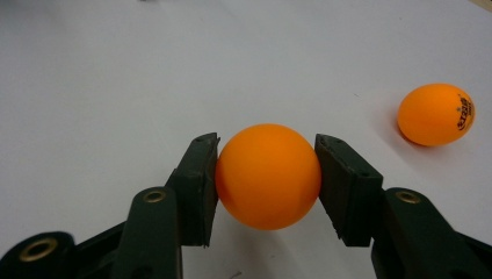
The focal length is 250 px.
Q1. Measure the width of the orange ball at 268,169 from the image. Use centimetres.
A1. Approx. 3.6 cm.

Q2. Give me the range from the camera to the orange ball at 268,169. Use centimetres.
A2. Approx. 7.9 cm.

